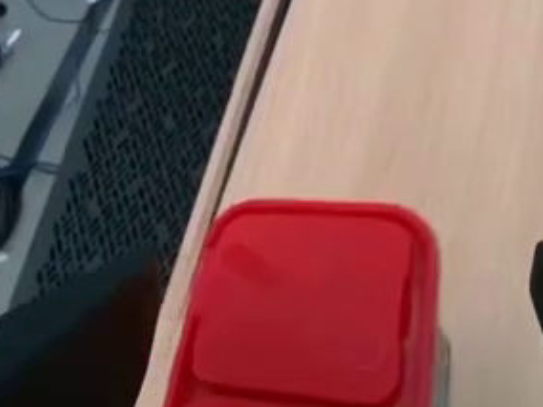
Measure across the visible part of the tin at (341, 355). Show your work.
Actual size ≈ 4.6 cm
Opposite edges: (178, 349), (434, 359)
Apparent size = √((434 - 178)² + (359 - 349)²) = 256 px
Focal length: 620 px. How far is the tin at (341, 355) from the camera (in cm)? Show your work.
Depth = focal length × actual size / apparent size = 620 × 4.6 / 256 = 11.1 cm
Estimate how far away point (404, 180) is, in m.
0.210
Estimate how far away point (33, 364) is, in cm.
6.5
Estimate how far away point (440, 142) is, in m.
0.215
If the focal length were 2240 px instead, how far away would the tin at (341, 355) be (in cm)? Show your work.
Depth = focal length × actual size / apparent size = 2240 × 4.6 / 256 = 40.2 cm
